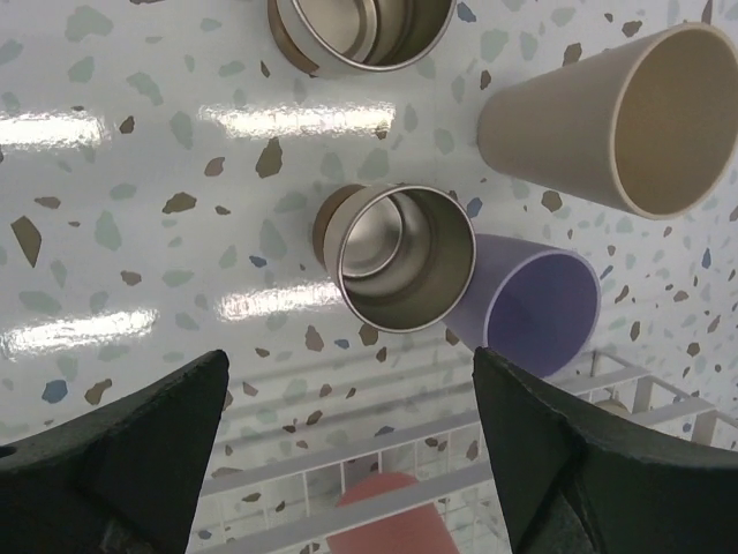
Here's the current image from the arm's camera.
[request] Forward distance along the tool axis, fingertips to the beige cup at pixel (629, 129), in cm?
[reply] Roughly 16.0 cm.
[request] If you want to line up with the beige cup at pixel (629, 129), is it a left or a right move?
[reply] Looks like right.
